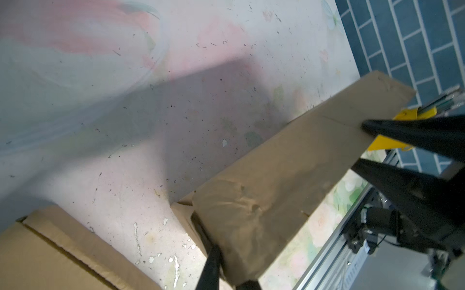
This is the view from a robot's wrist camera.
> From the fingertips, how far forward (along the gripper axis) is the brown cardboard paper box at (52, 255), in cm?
3.2 cm or so.
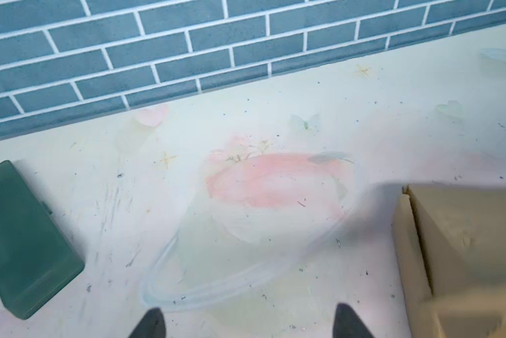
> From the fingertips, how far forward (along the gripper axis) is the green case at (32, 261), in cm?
18.1 cm or so.
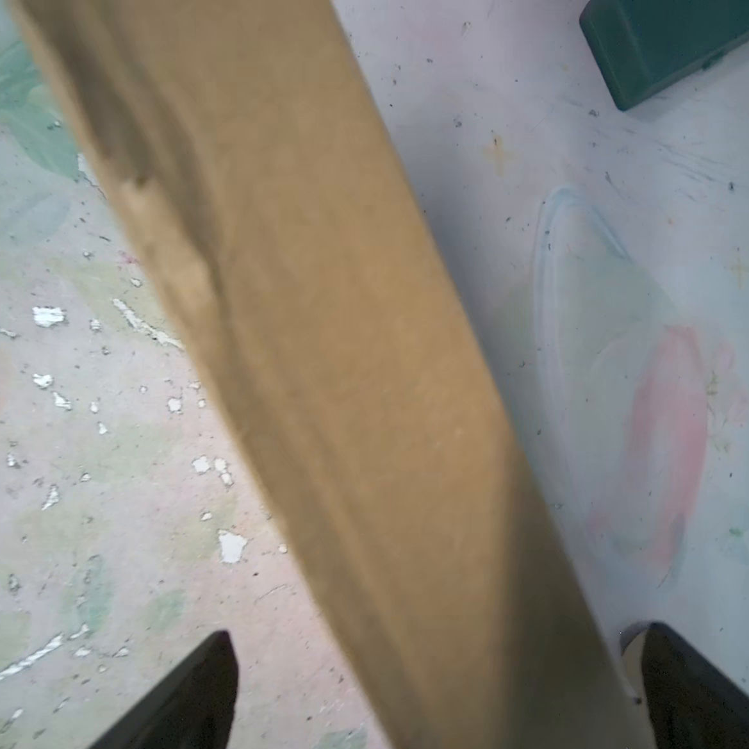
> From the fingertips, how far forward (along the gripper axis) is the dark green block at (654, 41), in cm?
29.3 cm or so.
